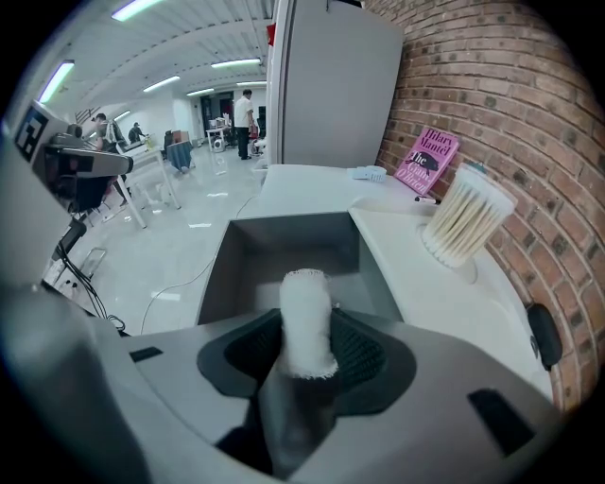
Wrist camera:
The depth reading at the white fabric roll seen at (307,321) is 88 mm.
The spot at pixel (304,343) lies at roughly 83 mm from the camera.
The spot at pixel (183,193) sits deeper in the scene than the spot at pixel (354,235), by 1334 mm.
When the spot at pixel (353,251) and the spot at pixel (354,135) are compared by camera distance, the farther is the spot at pixel (354,135).
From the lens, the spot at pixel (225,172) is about 1976 mm away.
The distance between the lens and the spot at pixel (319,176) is 413 mm.
